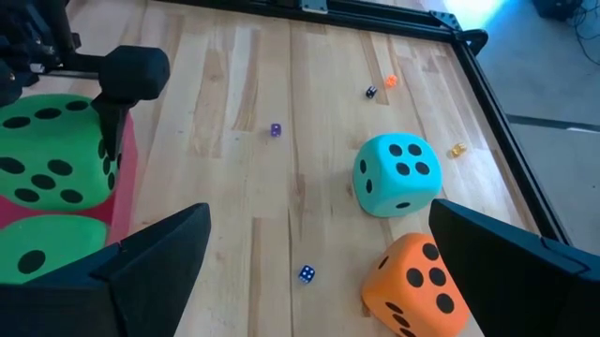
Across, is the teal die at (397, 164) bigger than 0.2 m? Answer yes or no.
no
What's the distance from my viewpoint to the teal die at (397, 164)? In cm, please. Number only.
34.3
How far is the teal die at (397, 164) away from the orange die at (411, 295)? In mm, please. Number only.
139
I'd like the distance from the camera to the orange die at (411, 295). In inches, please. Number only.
10.5
